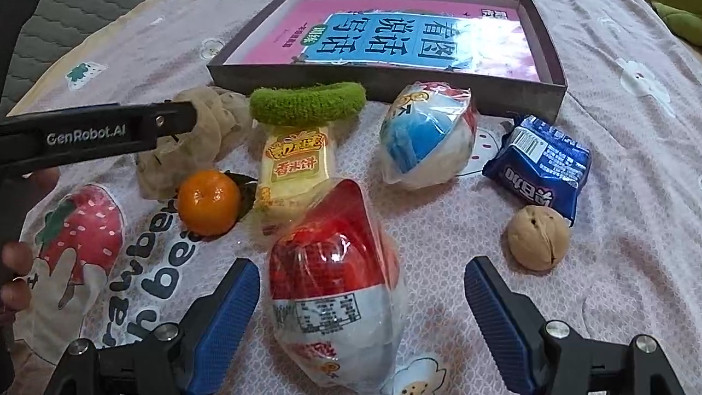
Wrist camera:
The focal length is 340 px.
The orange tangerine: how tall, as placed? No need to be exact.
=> It's 2 cm tall.
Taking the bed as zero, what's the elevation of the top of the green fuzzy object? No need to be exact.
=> Its top is 3 cm up.
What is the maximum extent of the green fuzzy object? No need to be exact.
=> Roughly 7 cm.
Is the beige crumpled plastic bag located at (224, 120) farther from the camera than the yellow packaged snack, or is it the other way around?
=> My answer is the beige crumpled plastic bag.
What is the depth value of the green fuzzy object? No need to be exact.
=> The camera is 19 cm from the green fuzzy object.
